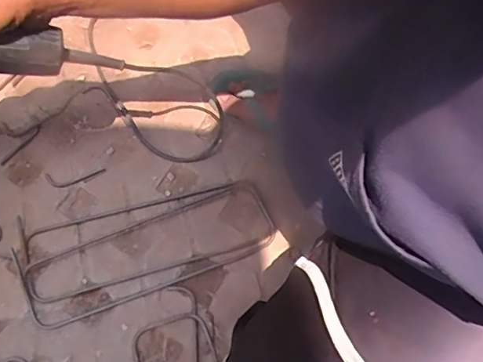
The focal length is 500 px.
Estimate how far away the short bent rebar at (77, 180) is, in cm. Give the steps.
Endpoints: (45, 177), (106, 170)
True size ≈ 9.4 cm
Apparent size = √((106 − 45)² + (177 − 170)²) = 61 px
Depth = focal length × true size ÷ apparent size = 500 × 9.4 ÷ 61 = 77.0 cm
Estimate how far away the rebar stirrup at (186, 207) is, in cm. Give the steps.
Endpoints: (21, 270), (276, 228)
True size ≈ 36.1 cm
Apparent size = √((276 − 21)² + (270 − 228)²) = 258 px
Depth = focal length × true size ÷ apparent size = 500 × 36.1 ÷ 258 = 70.0 cm
